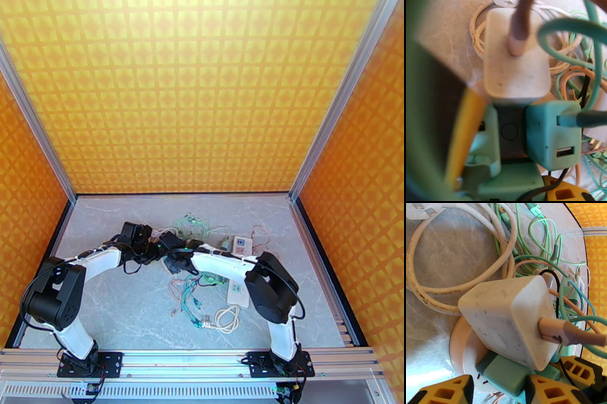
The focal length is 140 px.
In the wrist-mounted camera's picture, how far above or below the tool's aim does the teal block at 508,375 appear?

0.4 cm up.

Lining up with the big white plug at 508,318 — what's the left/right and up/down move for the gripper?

0.3 cm right, 5.4 cm up.

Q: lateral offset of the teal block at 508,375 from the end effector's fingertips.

0.6 cm right.

